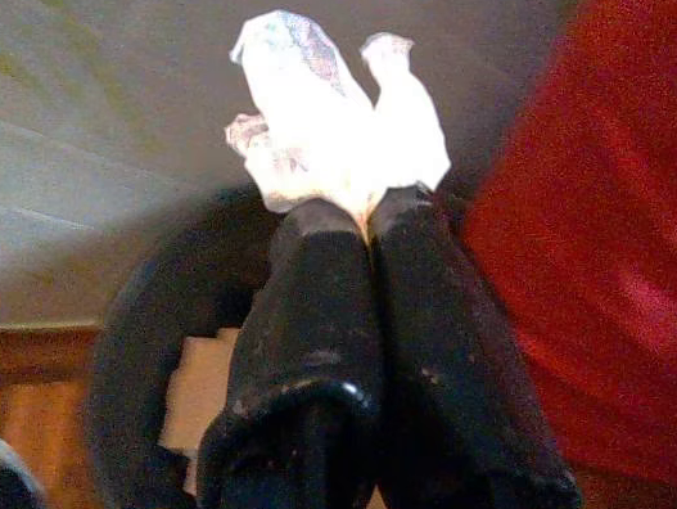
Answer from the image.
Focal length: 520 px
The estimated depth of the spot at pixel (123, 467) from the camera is 36.5 centimetres.
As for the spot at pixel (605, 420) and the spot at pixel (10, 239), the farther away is the spot at pixel (10, 239).
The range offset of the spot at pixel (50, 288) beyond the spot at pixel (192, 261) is 10.5 centimetres.
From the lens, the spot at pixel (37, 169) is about 34.1 centimetres away.
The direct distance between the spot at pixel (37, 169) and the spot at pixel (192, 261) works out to 12.3 centimetres.
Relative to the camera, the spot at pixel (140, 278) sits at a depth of 38.1 centimetres.
